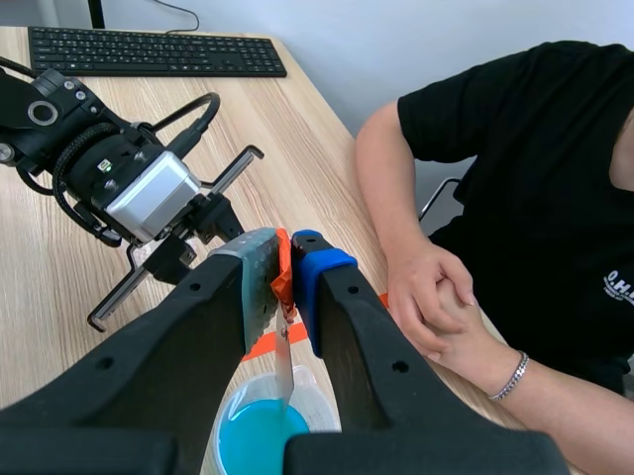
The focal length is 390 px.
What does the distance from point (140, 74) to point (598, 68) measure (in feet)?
2.184

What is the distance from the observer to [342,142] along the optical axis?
0.676m

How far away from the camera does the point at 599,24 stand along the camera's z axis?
2.239 ft

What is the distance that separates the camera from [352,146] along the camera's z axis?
2.214 feet

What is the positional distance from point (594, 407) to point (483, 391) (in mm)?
110

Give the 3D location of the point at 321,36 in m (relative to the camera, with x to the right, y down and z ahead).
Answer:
(-0.003, -0.428, 0.826)

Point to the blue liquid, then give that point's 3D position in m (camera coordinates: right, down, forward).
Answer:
(256,439), at (-0.059, 0.181, 0.340)

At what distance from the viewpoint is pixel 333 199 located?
582 millimetres

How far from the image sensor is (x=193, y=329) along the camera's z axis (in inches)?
3.12

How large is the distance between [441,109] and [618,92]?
21.2cm

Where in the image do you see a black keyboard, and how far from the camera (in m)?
(150, 50), 0.669 m

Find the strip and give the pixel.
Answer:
(284, 371)

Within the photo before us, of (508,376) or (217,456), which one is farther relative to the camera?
(508,376)

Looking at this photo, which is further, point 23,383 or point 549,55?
point 549,55

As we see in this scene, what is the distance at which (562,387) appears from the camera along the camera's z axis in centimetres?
41.2

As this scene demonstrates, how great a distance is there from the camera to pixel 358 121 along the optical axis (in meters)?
0.948

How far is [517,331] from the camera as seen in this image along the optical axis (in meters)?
0.634

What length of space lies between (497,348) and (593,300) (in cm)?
19.5

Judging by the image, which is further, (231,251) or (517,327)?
(517,327)

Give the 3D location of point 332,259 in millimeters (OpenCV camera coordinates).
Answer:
(3, 6, 103)
